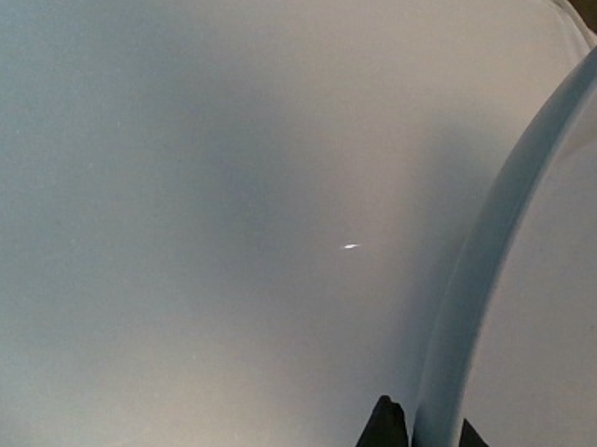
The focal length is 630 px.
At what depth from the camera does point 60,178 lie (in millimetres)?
349

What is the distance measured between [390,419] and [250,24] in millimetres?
381

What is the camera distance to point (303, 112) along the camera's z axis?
0.438 m

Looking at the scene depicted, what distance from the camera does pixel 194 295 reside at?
375 mm

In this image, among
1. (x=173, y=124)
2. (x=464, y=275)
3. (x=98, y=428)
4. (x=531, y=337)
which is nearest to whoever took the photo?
(x=464, y=275)

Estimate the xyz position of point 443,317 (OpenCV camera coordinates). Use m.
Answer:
(0.021, 0.013, 0.087)

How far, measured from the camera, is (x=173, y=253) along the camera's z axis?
37.3cm

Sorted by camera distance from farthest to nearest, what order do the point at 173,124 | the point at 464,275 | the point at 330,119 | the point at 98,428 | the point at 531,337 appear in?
the point at 330,119, the point at 173,124, the point at 98,428, the point at 531,337, the point at 464,275

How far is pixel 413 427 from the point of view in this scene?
8.4cm

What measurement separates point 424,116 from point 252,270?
19.8 cm

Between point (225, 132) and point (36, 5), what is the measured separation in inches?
4.74

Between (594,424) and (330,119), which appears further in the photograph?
(330,119)

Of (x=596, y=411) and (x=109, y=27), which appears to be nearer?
(x=596, y=411)

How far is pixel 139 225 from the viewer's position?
0.366 m

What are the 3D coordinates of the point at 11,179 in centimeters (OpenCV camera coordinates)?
(-14.5, -2.2, 33.6)

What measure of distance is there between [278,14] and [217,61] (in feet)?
0.205

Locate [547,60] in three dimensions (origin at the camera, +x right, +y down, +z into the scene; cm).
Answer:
(23.8, -15.6, 59.4)

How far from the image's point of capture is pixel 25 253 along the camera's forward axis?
333 millimetres

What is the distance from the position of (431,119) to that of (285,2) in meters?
0.143

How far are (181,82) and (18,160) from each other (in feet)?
0.351

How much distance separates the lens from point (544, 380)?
114 mm

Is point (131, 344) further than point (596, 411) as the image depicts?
Yes

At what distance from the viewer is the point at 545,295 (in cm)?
11.4
